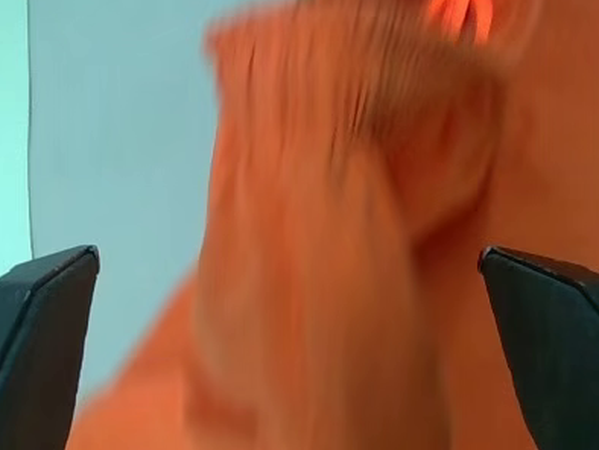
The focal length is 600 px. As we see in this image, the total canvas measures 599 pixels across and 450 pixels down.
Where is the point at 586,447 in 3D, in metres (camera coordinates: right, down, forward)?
(0.038, 0.029, 0.082)

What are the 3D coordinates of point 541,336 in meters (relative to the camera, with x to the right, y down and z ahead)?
(0.036, 0.017, 0.092)

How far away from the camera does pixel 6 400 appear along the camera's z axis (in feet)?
0.21

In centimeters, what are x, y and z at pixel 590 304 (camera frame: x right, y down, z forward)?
(3.7, 1.0, 8.1)

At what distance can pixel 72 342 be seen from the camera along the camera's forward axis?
88 mm

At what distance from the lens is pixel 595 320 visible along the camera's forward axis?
0.08 metres

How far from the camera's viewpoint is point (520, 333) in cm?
9.8

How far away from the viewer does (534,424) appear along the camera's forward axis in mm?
94

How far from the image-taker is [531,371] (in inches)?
3.75

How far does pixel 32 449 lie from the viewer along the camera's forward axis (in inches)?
2.75

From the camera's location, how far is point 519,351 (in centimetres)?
9.9

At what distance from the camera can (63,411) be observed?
81 mm
